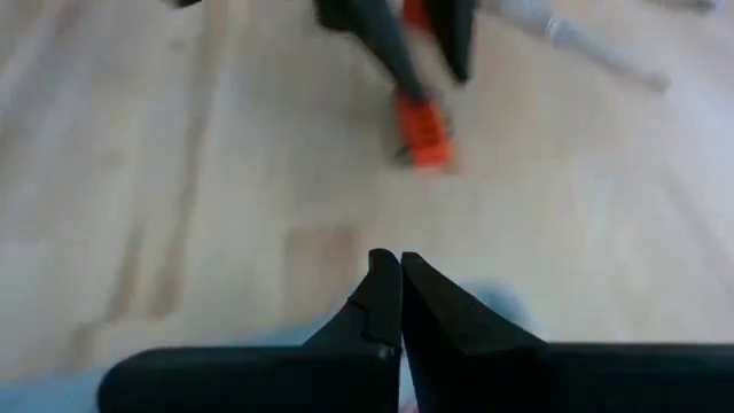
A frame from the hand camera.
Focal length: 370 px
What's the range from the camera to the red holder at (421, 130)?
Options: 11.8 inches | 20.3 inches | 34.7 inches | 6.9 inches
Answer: 6.9 inches
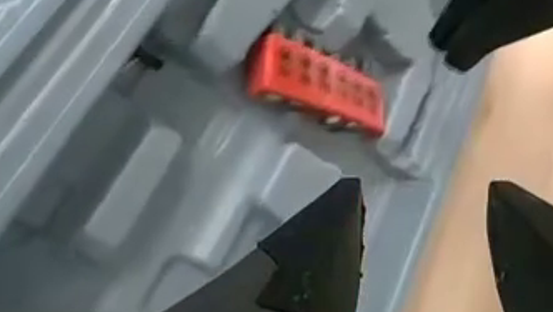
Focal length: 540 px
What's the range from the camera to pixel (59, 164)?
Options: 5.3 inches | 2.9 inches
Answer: 5.3 inches
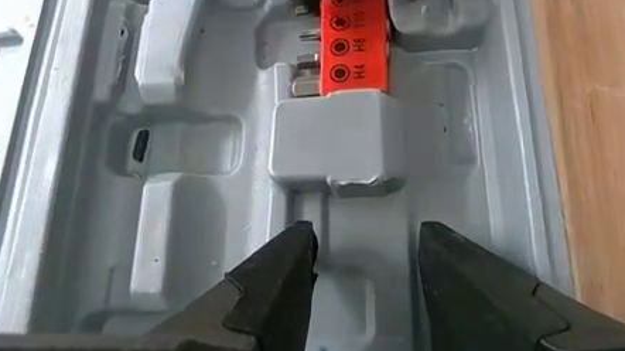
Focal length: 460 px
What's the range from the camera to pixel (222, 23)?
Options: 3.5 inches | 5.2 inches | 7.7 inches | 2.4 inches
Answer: 5.2 inches
